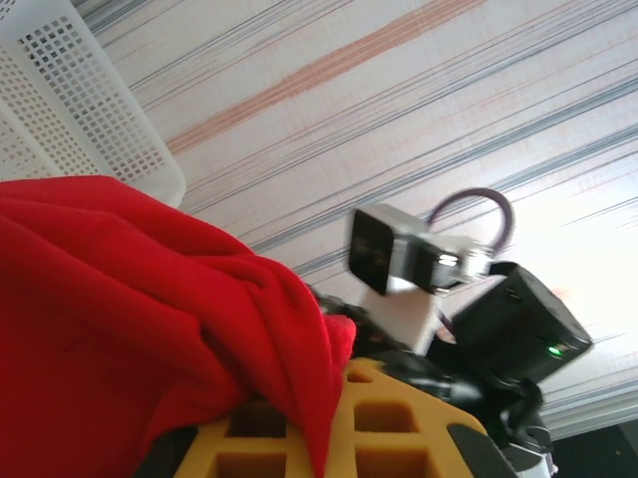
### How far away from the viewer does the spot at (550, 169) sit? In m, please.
0.648m

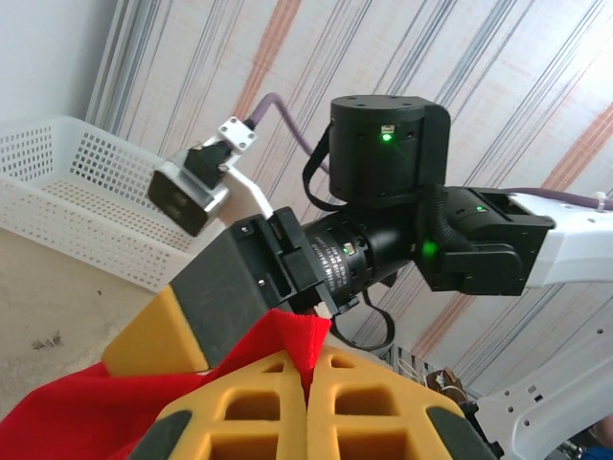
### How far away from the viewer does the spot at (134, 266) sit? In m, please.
0.511m

